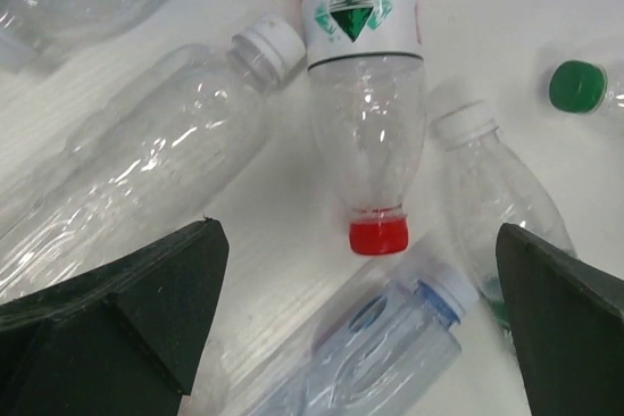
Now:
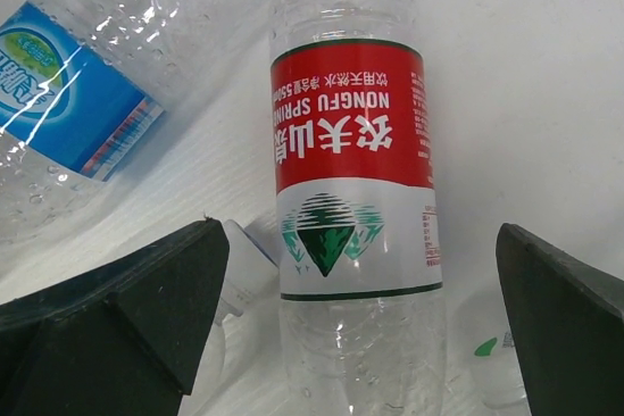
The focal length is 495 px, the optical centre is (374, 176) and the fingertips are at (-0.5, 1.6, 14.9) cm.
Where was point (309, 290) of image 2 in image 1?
[342, 52]
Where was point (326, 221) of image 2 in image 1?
[353, 3]
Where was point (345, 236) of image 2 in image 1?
[367, 13]
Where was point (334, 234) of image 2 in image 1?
[359, 12]
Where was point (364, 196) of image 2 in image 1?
out of view
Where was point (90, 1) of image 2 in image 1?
out of view
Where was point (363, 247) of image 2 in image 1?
[379, 21]
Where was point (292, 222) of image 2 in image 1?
[325, 6]
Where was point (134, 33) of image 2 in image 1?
out of view
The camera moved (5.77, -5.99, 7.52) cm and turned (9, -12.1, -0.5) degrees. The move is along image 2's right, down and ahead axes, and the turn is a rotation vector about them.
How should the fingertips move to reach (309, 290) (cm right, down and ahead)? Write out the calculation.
Match in image 1: (342, 52)
Lens distortion: small
With the camera's turn undone = (342, 52) rotated by (-9, 12.1, 0.5) degrees = (448, 132)
Shift in y = 132 − 290 = -158 px
Pixels from centre = 132 − 176 = -44 px
Depth = (focal length × move down − pixels from centre × move ahead) / shift = (495 × (-5.99) − (-44) × 7.52) / (-158) = (-2965.05 − (-330.88)) / (-158) = -2634.17 / (-158) = 16.7 cm
Right of the camera = (x − centre x) × depth / focal length = (309 − 374) × 16.7 / 495 = -2.2 cm
Down from the camera = (y − centre y) × depth / focal length = (290 − 176) × 16.7 / 495 = 3.8 cm
From the fingertips = (right, down, depth) − fingertips = (-2.2, 3.8, 16.7) − (-0.5, 1.6, 14.9) = (-1.7, 2.2, 1.8) cm
Between the fingers? no
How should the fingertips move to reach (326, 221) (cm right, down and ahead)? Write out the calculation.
Match in image 1: (353, 3)
Lens distortion: small
With the camera's turn undone = (353, 3) rotated by (-9, 12.1, 0.5) degrees = (458, 85)
Shift in y = 85 − 221 = -136 px
Pixels from centre = 85 − 176 = -91 px
Depth = (focal length × move down − pixels from centre × move ahead) / shift = (495 × (-5.99) − (-91) × 7.52) / (-136) = (-2965.05 − (-684.32)) / (-136) = -2280.73 / (-136) = 16.8 cm
Right of the camera = (x − centre x) × depth / focal length = (326 − 374) × 16.8 / 495 = -1.6 cm
Down from the camera = (y − centre y) × depth / focal length = (221 − 176) × 16.8 / 495 = 1.5 cm
From the fingertips = (right, down, depth) − fingertips = (-1.6, 1.5, 16.8) − (-0.5, 1.6, 14.9) = (-1.1, -0.1, 1.9) cm
Between the fingers? maybe
